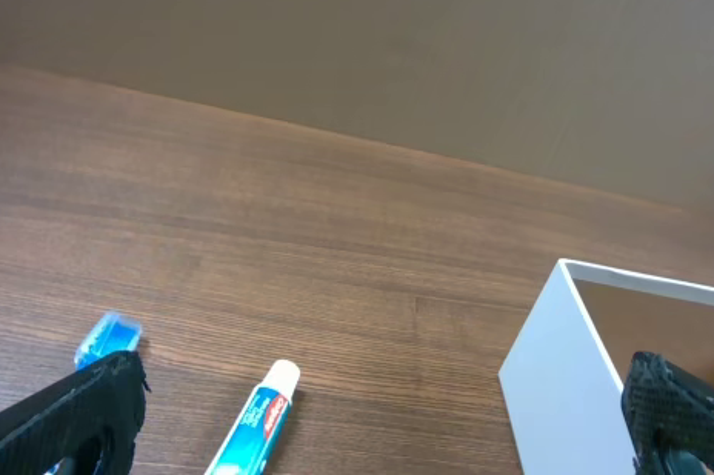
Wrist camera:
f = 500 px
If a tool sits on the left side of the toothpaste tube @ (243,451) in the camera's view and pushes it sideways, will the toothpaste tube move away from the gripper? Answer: no
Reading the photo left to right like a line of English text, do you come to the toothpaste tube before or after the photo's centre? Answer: before
